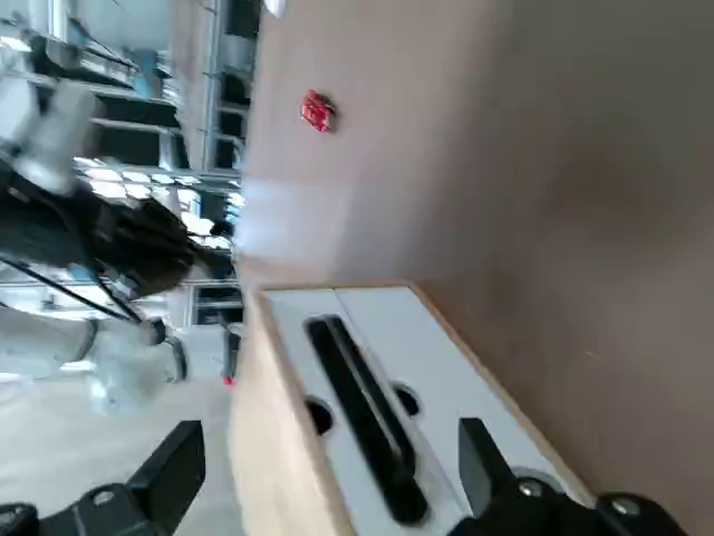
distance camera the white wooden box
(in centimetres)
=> 40.1 cm
